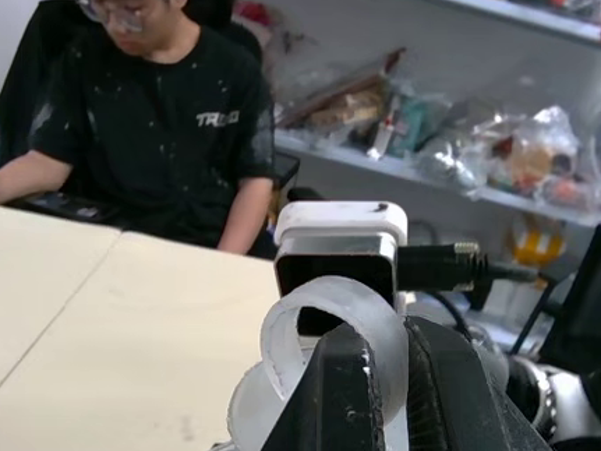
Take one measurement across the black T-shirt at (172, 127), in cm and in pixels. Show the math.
Actual span: about 39.5 cm
Edges: (73, 46), (239, 182)
Apparent span = sqrt((239 - 73)^2 + (182 - 46)^2) = 215 px
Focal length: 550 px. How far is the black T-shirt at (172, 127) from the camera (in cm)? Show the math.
Depth = focal length * actual span / apparent span = 550 * 39.5 / 215 = 101.0 cm
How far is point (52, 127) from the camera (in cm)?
103.6
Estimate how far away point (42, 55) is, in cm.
105.7
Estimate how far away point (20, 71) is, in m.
1.094
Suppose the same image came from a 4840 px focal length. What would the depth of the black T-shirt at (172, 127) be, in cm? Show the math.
Depth = focal length * actual span / apparent span = 4840 * 39.5 / 215 = 889.2 cm
